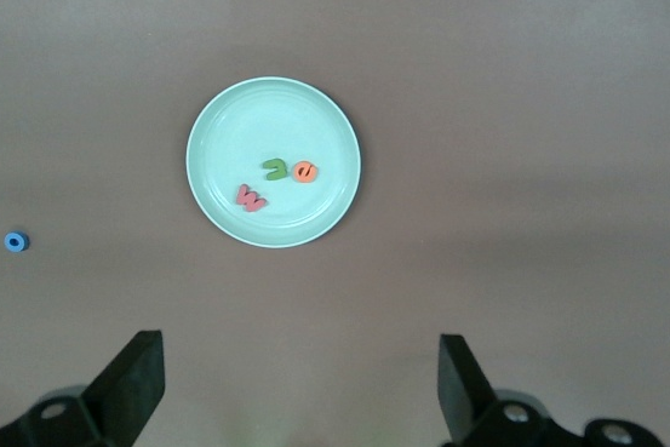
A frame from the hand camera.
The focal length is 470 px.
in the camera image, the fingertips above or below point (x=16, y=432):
Above.
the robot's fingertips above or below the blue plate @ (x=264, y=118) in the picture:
Below.
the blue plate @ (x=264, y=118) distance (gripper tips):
15.8 inches.
